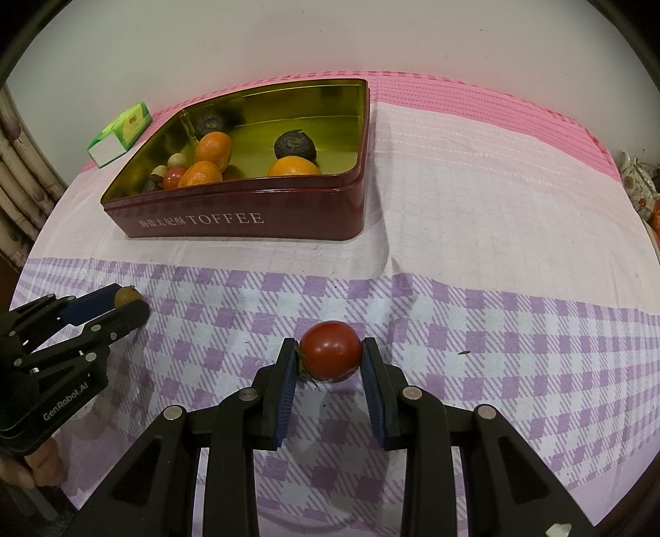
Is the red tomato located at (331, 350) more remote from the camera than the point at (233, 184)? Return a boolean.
False

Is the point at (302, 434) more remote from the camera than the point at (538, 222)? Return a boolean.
False

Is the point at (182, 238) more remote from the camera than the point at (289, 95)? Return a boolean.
False

